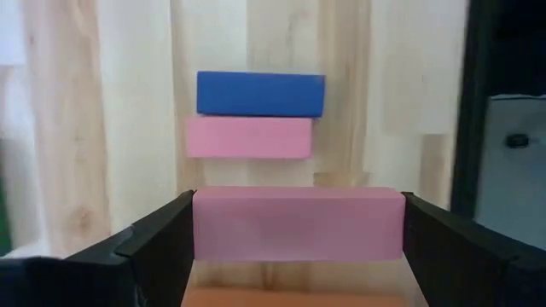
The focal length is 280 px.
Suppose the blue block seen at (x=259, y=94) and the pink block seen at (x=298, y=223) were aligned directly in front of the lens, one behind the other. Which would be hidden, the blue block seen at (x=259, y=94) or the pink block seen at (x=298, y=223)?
the blue block
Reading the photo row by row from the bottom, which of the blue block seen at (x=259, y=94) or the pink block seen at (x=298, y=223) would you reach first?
the pink block
